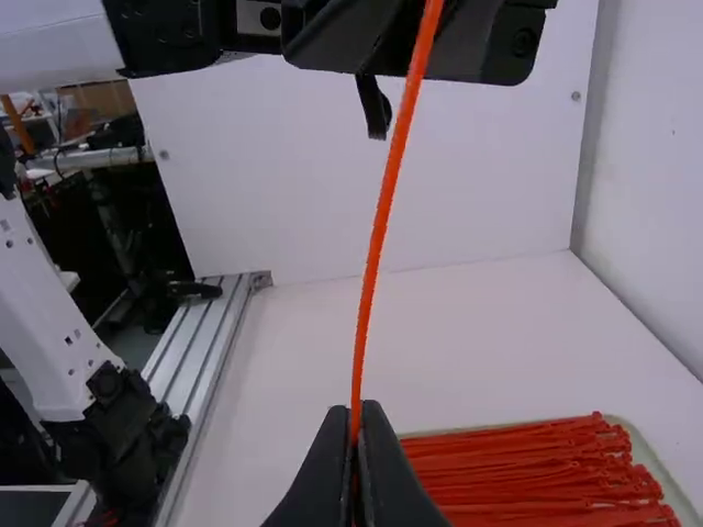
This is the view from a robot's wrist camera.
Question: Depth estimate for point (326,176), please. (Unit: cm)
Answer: Around 79 cm

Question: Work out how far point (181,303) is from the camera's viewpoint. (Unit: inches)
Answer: Around 32 in

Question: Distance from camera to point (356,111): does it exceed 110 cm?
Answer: No

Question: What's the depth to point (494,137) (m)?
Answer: Around 0.77 m

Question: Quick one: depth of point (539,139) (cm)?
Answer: Around 77 cm

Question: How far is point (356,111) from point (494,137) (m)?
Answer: Around 0.25 m

